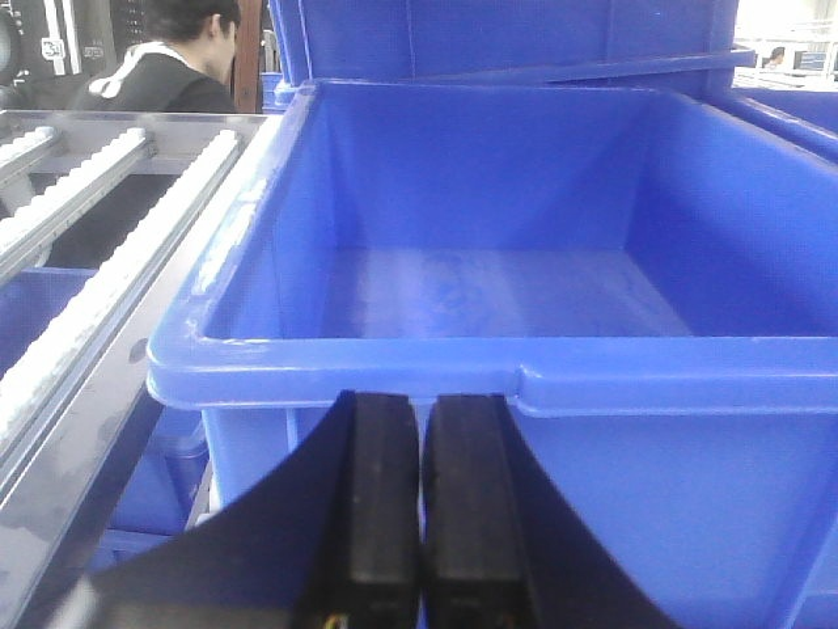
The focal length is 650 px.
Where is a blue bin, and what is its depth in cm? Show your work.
Location: (673, 45)
Edge pixels: (280, 47), (731, 47)
Span in pixels = 731 − 280 = 451 px
Physical span ≈ 43.1 cm
Distance = focal length × physical span / span in pixels = 650 × 43.1 / 451 = 62.1 cm
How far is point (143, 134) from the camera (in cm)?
104.3
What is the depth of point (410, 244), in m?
0.662
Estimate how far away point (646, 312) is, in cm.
56.2
